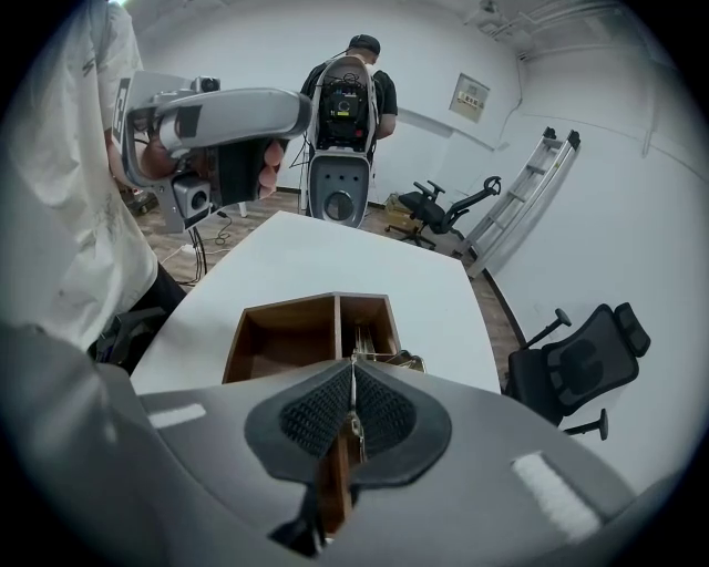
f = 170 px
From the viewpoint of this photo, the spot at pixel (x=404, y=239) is two thousand eight hundred twenty-one millimetres away.
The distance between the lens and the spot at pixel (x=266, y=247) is four hundred ninety-eight millimetres.
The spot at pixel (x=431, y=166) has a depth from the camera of three thousand twenty millimetres.
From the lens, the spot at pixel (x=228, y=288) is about three hundred seventy-three millimetres away.
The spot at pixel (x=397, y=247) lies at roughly six hundred thirty-six millimetres from the camera.
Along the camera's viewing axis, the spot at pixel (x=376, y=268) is five hundred thirty-one millimetres out.
